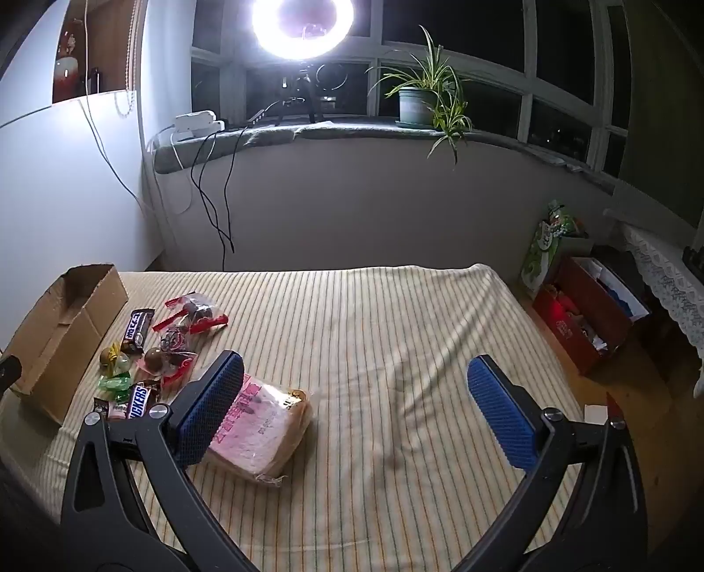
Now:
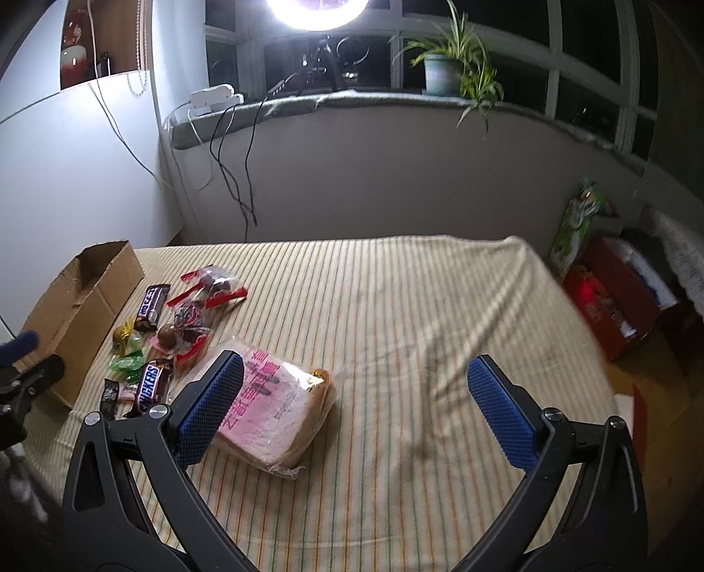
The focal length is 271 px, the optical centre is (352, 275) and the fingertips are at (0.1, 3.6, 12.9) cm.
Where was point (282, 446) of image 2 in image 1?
[266, 458]
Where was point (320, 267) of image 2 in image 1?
[295, 296]
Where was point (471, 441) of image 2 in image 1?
[438, 453]
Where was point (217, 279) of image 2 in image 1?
[200, 307]
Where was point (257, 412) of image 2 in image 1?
[242, 428]
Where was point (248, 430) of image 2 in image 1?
[235, 444]
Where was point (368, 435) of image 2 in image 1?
[343, 449]
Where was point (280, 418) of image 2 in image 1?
[264, 433]
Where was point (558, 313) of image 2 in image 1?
[521, 334]
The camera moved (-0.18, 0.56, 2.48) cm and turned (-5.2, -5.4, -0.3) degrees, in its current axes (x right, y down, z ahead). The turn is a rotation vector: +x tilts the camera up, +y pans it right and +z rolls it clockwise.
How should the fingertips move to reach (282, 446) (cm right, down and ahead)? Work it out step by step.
In image 1: (266, 458)
Lens distortion: too large to triangulate
Estimated depth ≈ 14.2 cm
Right of the camera ≈ -4.4 cm
Down from the camera ≈ 10.8 cm
From the fingertips = (right, down, depth) − fingertips = (-4.4, 10.8, 14.2) − (0.1, 3.6, 12.9) = (-4.5, 7.2, 1.3) cm
Between the fingers? no
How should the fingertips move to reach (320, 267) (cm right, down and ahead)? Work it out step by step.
In image 1: (295, 296)
Lens distortion: small
With the camera's turn undone = (295, 296) rotated by (5.2, 5.4, 0.3) degrees = (321, 271)
Shift in y = 271 − 267 = 4 px, too small to triangulate
Estimated depth ≈ 33.6 cm
Right of the camera = (x − centre x) × depth ÷ focal length = (320 − 352) × 33.6 ÷ 271 = -4.0 cm
Down from the camera = (y − centre y) × depth ÷ focal length = (267 − 275) × 33.6 ÷ 271 = -1.0 cm
From the fingertips = (right, down, depth) − fingertips = (-4.0, -1.0, 33.6) − (0.1, 3.6, 12.9) = (-4.1, -4.6, 20.7) cm
Between the fingers? no
